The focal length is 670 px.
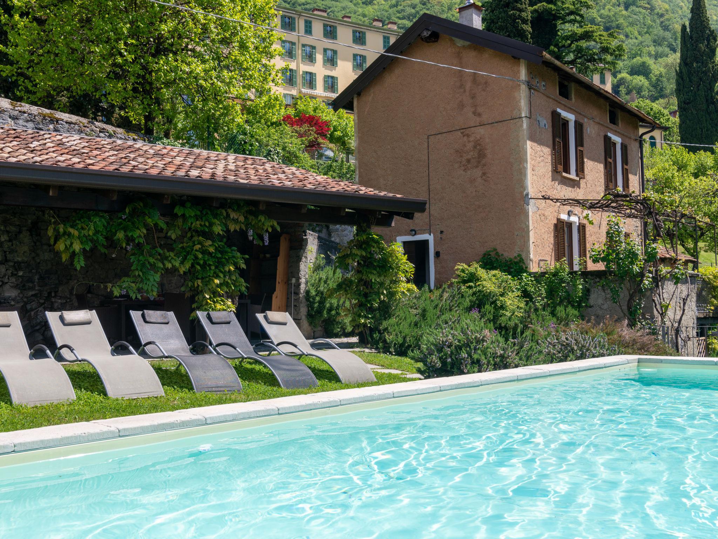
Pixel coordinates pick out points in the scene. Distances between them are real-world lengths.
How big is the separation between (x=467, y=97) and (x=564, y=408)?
11487 mm

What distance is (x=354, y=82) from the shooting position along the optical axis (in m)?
19.5

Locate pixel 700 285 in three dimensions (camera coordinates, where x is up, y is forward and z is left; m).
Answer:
(-0.45, 19.48, -9.89)

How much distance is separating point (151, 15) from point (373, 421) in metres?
16.8

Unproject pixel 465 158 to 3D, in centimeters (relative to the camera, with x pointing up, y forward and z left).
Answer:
(291, 1764, -279)

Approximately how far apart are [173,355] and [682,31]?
46.7 m

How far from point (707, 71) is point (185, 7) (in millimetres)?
36494

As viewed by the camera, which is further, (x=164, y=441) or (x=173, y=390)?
(x=173, y=390)

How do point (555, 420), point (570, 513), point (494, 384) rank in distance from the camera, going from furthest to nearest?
point (494, 384)
point (555, 420)
point (570, 513)

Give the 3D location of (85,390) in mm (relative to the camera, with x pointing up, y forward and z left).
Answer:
(-1315, 7355, 2984)

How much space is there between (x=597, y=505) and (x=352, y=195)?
7892 millimetres

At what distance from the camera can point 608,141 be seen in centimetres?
2088

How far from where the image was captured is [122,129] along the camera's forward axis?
17625mm

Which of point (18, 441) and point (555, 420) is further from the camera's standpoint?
point (555, 420)

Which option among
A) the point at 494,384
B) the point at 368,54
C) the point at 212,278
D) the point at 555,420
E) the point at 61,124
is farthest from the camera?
the point at 368,54

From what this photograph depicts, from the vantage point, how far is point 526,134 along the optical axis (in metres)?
16.6

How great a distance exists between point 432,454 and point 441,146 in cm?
1324

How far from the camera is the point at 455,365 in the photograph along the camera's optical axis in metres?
9.62

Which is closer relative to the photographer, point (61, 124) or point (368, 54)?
point (61, 124)

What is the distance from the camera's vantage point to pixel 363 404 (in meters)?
7.46

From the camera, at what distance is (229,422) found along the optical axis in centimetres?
632

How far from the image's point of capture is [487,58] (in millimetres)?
17219

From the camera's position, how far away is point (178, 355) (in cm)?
820
